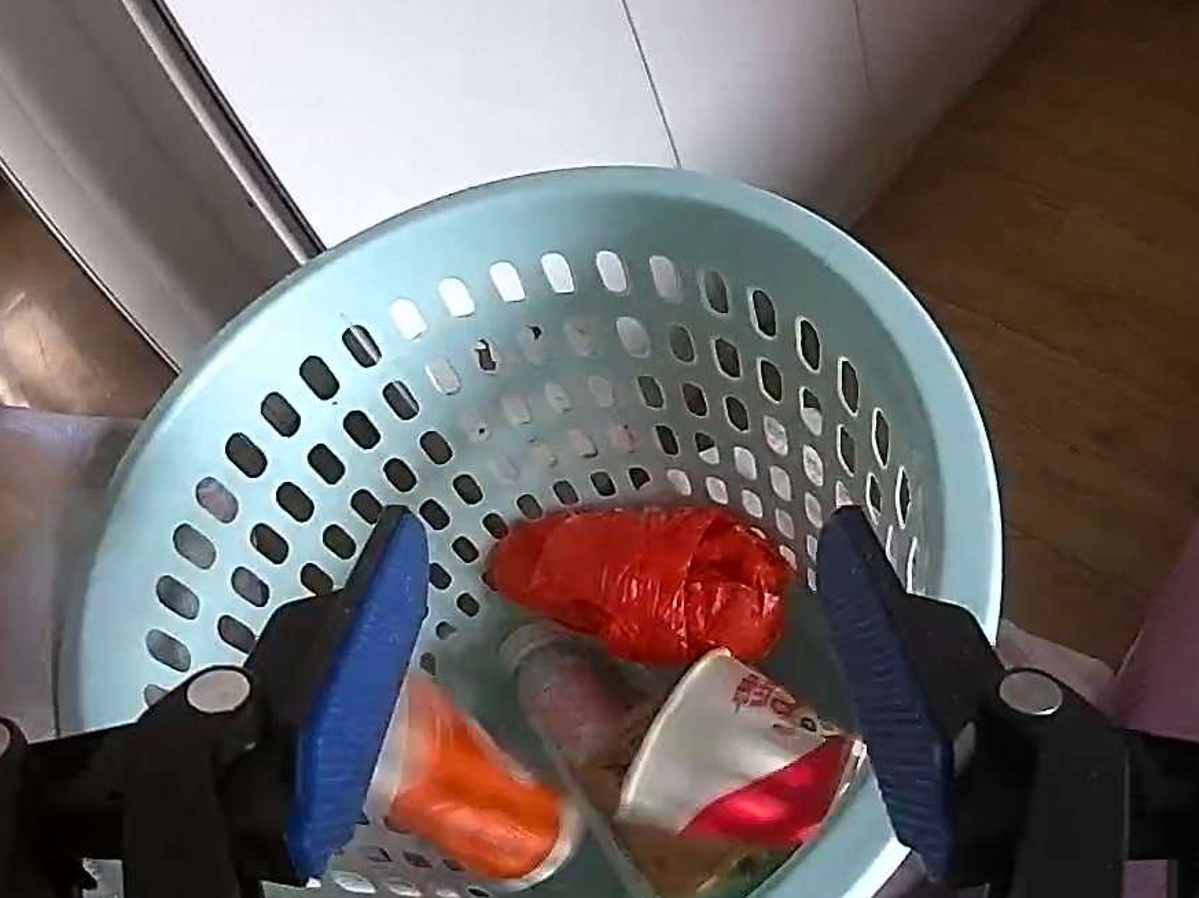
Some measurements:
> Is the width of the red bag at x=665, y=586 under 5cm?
no
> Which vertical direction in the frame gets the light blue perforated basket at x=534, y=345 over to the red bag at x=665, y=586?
down
